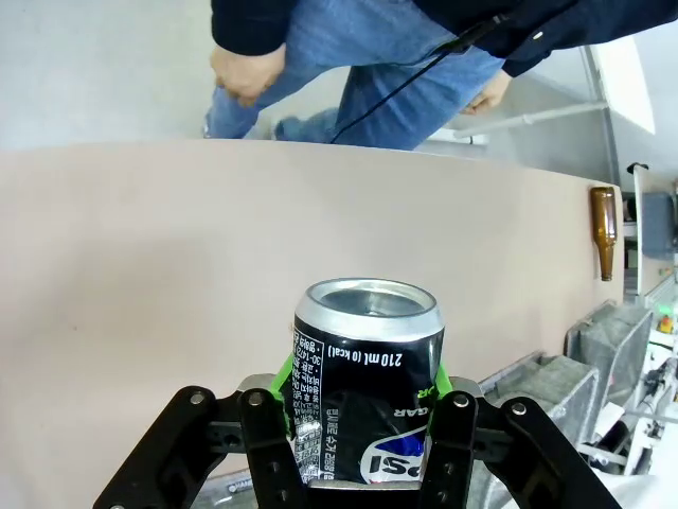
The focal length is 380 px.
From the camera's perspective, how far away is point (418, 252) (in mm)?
329

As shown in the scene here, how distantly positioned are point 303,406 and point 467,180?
293mm

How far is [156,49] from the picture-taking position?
867 millimetres

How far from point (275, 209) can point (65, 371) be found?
211mm

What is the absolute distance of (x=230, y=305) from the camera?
0.277 metres

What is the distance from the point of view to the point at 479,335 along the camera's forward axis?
14.32 inches

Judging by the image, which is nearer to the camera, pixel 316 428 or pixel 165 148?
pixel 316 428

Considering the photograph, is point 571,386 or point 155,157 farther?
point 571,386

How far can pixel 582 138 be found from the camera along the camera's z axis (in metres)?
1.818

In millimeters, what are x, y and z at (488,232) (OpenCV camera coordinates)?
(147, -27, 355)

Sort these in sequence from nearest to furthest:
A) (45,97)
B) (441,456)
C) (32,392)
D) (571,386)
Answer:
(441,456), (32,392), (571,386), (45,97)

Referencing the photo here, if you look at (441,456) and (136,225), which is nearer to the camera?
(441,456)

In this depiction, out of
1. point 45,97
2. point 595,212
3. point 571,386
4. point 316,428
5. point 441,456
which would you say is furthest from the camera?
point 45,97

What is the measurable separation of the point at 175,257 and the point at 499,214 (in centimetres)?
29.8

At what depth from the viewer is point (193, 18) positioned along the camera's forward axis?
0.888m

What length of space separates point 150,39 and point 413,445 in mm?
1139

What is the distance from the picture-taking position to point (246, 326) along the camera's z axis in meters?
0.282

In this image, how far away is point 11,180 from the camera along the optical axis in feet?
0.683

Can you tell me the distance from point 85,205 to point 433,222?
0.285 m

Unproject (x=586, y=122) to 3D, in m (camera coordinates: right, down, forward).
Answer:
(1.470, -0.817, 1.846)

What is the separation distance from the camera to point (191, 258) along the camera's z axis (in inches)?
10.41

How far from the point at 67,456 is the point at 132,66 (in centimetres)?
98.8

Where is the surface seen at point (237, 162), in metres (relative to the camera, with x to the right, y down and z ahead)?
(-0.074, -0.072, 0.270)
